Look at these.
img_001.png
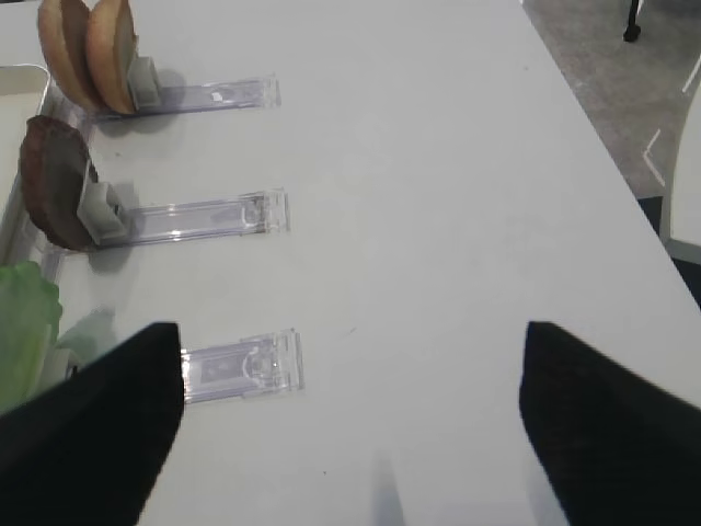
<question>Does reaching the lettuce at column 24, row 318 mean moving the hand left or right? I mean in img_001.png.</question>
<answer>Left.</answer>
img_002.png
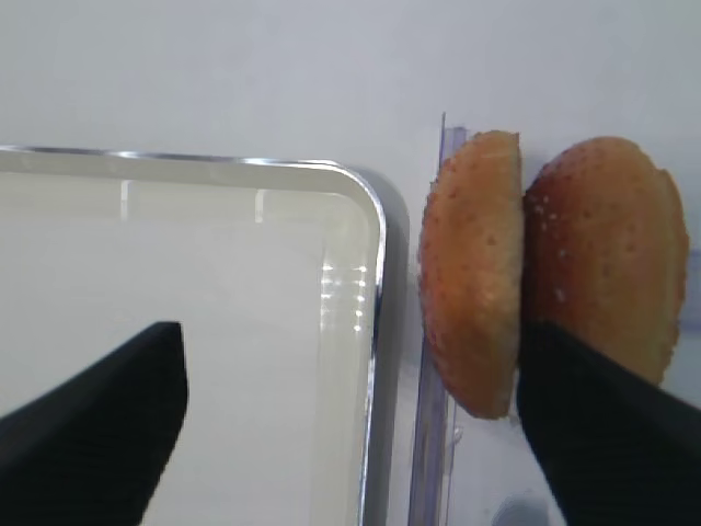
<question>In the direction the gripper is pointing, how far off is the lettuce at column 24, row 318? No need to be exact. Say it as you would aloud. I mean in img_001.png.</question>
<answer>Fifteen centimetres.</answer>
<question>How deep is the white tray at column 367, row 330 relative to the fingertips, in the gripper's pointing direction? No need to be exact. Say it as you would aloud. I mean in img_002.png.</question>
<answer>Eleven centimetres.</answer>
